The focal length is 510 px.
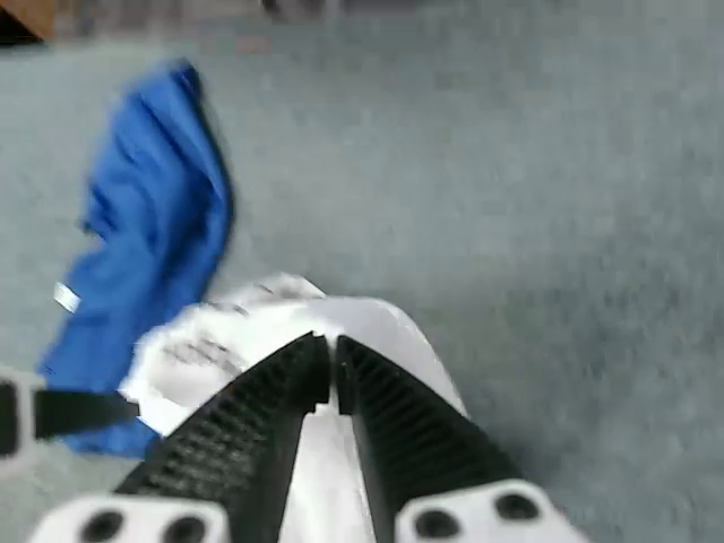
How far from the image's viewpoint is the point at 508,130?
0.343 meters

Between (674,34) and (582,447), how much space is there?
256 millimetres

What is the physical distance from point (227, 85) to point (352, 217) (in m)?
0.184

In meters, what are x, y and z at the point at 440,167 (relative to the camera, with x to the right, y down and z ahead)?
(0.059, -0.067, 0.357)

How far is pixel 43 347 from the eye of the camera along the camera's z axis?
46.5 cm

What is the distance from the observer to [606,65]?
0.329m

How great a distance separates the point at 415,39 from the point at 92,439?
1.290ft

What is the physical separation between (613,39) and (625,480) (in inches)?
10.49

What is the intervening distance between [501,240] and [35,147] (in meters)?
0.493

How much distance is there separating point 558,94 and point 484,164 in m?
0.064

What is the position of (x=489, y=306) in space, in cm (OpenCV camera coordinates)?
(8.4, 2.6, 32.3)

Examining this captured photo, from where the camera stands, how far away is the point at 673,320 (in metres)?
0.278

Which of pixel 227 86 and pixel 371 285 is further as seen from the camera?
pixel 227 86

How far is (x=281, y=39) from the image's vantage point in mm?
446

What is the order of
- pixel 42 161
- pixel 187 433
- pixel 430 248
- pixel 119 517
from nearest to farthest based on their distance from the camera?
pixel 119 517, pixel 187 433, pixel 430 248, pixel 42 161

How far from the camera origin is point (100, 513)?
7.4 cm

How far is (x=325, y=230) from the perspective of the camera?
0.387m

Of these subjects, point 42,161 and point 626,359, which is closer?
point 626,359

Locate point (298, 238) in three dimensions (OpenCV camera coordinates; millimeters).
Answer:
(-44, -21, 394)

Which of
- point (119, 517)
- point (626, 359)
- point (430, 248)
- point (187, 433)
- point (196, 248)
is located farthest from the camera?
point (196, 248)

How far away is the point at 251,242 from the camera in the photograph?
0.409m

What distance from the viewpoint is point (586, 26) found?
34.1 centimetres

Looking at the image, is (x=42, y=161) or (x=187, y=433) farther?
(x=42, y=161)
